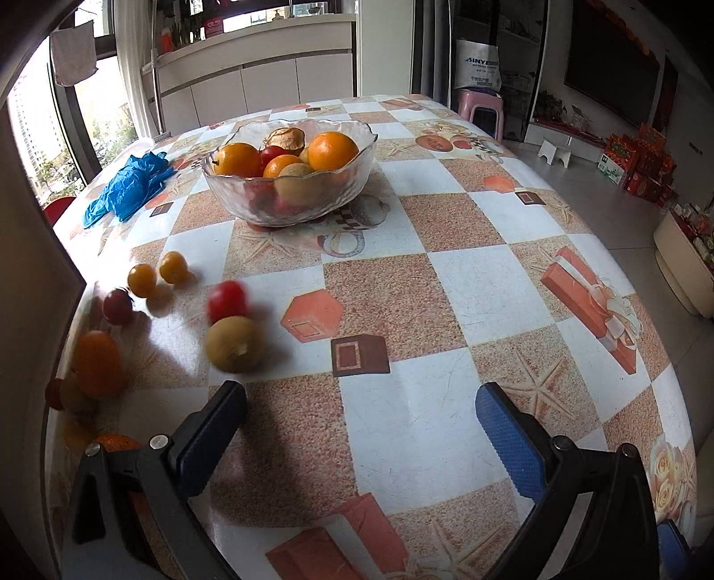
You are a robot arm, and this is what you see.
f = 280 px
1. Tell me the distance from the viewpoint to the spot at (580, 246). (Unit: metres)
0.159 m.
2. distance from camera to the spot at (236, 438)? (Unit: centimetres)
9.9 cm.
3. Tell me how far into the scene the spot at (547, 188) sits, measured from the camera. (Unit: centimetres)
20.8 cm.
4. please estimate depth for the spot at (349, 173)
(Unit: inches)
6.0 in.
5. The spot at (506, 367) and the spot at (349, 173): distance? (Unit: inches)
5.4 in.
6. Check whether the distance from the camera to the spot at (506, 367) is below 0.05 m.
Nope.
